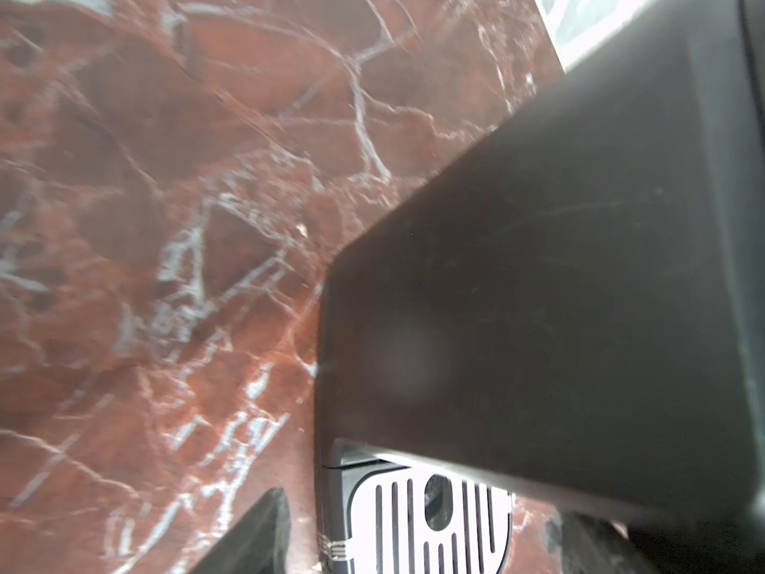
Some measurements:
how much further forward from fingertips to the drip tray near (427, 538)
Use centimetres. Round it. Close to 4 cm.
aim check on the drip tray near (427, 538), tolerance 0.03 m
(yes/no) No
